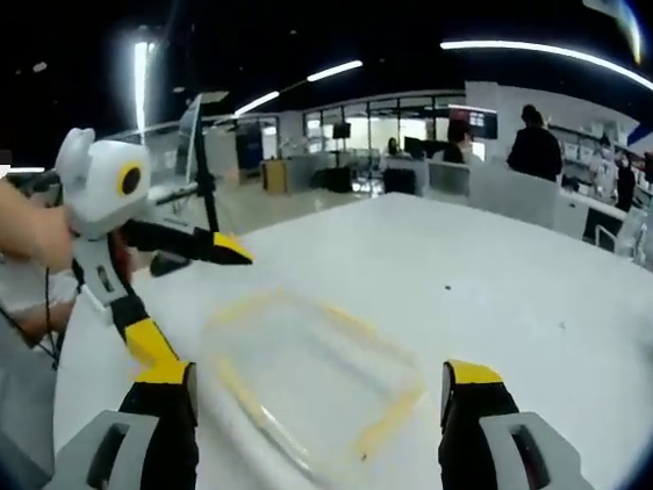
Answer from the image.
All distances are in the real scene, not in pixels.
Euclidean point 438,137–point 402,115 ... 0.942 m
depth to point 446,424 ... 0.068 m
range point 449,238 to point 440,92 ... 5.082 m
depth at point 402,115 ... 4.761 m
